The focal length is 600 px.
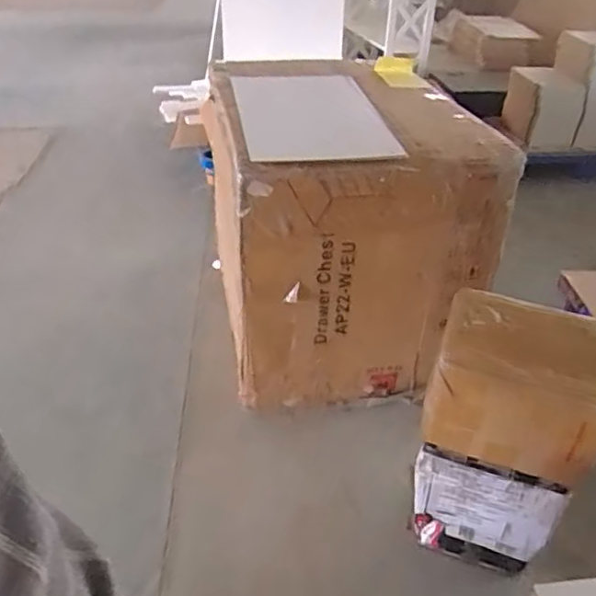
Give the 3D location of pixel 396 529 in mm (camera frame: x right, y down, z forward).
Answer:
(226, 527, 1375)

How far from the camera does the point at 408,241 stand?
138.9cm

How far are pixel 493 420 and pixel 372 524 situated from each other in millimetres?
540

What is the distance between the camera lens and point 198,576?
4.768 feet

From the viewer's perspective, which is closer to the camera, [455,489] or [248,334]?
[455,489]

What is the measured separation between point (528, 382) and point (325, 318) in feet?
1.981

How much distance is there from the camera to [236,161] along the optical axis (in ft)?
4.163

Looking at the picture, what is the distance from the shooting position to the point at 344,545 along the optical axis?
4.619 ft

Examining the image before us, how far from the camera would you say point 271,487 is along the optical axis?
1542 mm

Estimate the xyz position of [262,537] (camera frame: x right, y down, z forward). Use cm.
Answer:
(-8.6, 58.6, 148.1)

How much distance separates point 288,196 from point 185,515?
33.86 inches

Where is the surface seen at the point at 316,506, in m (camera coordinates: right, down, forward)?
(0.047, 0.513, 1.486)

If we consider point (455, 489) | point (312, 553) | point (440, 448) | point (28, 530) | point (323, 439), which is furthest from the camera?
point (323, 439)

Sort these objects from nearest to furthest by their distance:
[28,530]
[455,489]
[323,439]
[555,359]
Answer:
[28,530], [555,359], [455,489], [323,439]

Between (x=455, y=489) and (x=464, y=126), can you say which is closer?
(x=455, y=489)

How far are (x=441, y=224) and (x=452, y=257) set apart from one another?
0.343ft

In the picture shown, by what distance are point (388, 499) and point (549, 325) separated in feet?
1.996

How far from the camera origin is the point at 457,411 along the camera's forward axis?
103.0cm

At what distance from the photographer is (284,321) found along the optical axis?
1.458 meters

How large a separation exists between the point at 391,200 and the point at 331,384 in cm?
54.7

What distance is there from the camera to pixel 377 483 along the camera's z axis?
1456 mm

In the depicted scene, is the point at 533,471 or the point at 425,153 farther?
the point at 425,153

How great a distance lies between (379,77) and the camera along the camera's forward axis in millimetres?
1789
